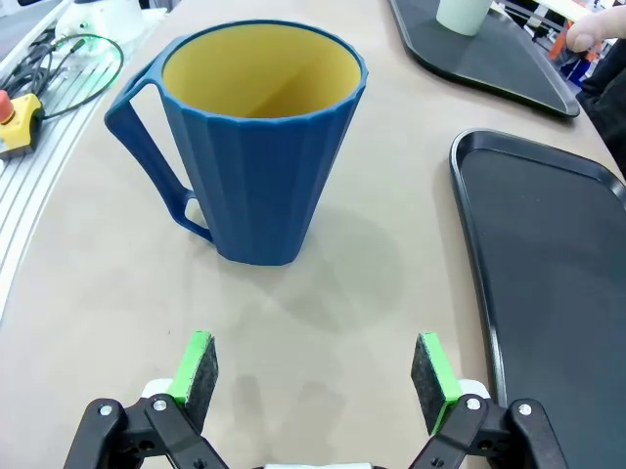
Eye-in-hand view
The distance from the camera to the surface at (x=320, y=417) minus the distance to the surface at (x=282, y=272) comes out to -0.040 meters.
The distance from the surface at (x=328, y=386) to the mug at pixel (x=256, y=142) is 0.131 meters.
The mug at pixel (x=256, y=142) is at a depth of 0.107 meters.
